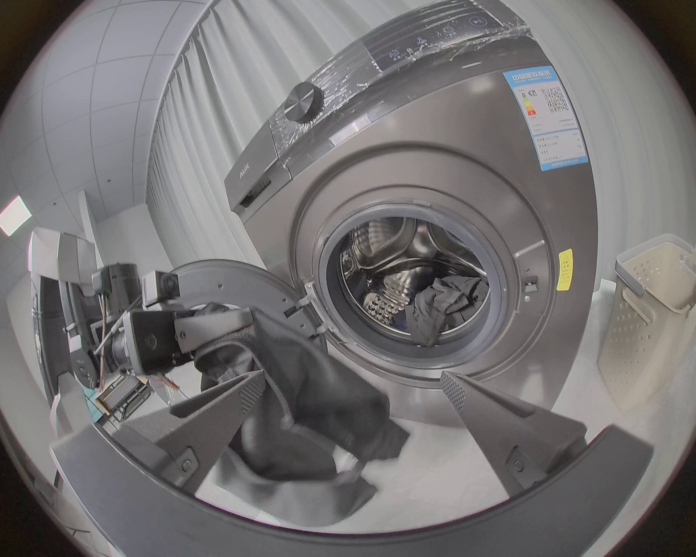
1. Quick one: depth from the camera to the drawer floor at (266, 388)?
I can't find the drawer floor in this picture.
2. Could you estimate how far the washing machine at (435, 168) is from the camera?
Roughly 18.9 cm.
